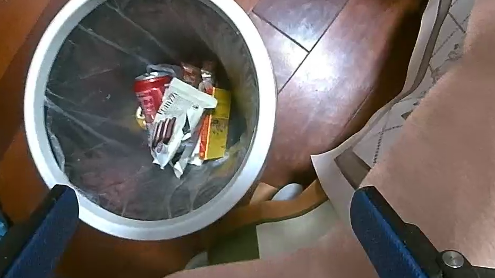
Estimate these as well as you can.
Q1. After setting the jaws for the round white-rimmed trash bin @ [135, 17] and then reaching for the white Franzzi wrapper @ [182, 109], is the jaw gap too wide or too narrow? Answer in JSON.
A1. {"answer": "too wide"}

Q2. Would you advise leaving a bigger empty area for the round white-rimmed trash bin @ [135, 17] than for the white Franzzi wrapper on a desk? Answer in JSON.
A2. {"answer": "yes"}

